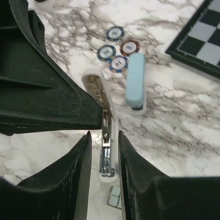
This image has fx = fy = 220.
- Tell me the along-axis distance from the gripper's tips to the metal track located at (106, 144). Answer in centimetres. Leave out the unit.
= 10.0
